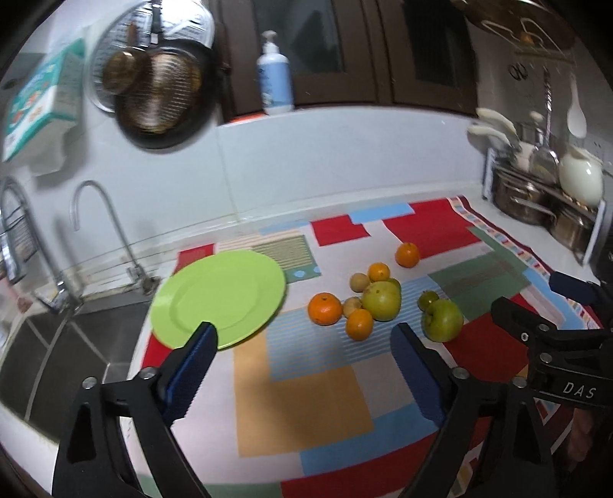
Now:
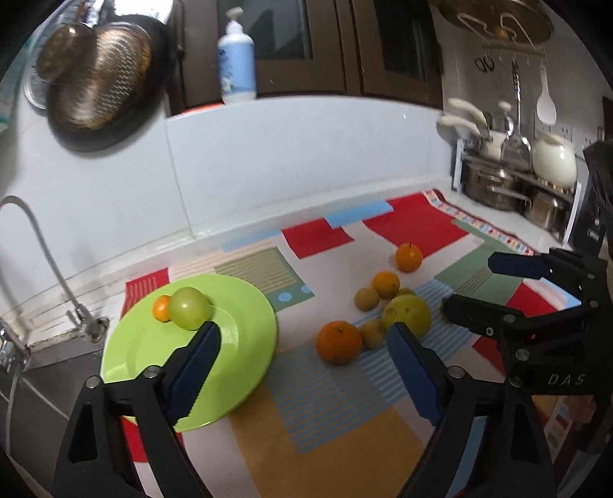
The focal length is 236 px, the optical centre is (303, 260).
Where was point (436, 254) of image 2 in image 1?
[439, 255]
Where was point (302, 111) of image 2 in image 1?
[332, 122]
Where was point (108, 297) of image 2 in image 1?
[162, 262]
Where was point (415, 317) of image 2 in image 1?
[383, 298]
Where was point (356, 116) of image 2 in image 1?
[383, 125]
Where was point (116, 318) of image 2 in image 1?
[166, 278]
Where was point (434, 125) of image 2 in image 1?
[464, 133]
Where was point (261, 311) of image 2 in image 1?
[276, 282]
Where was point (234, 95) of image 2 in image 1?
[274, 108]
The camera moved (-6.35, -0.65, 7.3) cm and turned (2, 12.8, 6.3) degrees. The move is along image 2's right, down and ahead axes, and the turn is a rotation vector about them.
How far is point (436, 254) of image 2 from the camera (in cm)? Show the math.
Match in image 1: (439, 255)
Lens distortion: too large to triangulate
Depth by eye ≈ 33.7 cm
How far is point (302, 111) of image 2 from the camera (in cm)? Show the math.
Match in image 1: (332, 122)
Lens distortion: too large to triangulate
Depth by eye ≈ 34.7 cm
